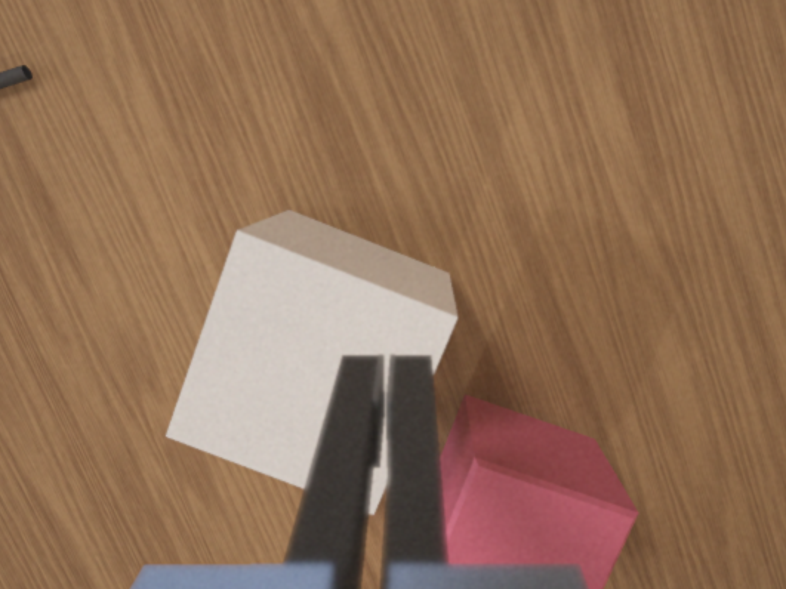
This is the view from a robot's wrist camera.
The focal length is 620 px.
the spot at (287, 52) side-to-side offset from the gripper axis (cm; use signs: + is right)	-3.3
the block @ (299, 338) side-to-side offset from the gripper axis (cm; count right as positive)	-2.2
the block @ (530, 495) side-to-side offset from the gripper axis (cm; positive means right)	+3.5
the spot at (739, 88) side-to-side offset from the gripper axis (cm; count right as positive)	+10.1
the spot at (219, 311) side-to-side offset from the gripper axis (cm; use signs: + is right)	-4.0
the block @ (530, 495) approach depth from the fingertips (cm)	3.8
